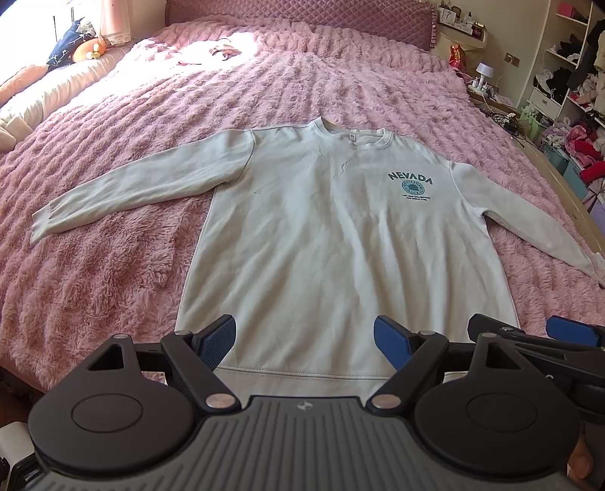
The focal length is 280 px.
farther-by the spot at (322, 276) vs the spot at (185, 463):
13 inches.
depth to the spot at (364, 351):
12 inches.
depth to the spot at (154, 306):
12 inches.
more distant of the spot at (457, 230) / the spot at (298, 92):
The spot at (298, 92).
